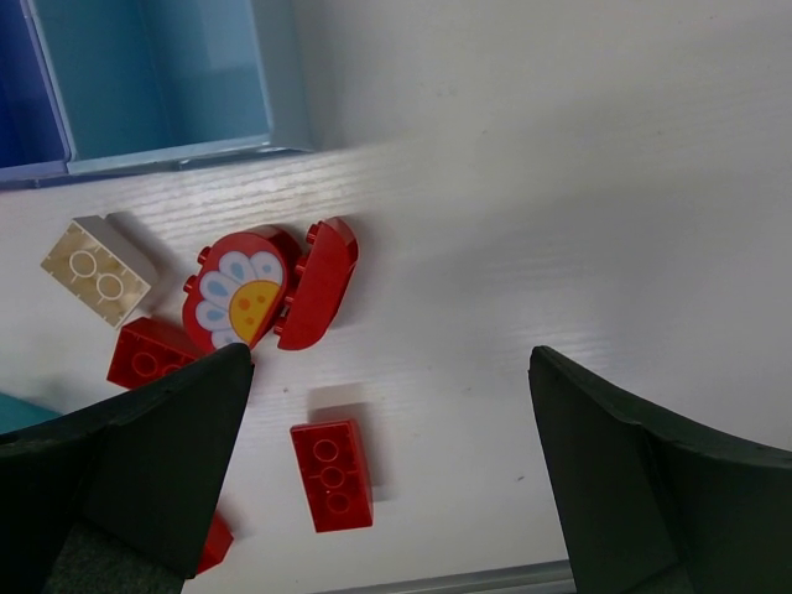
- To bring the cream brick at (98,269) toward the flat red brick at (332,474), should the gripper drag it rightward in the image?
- yes
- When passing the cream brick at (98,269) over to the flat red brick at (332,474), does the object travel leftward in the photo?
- no
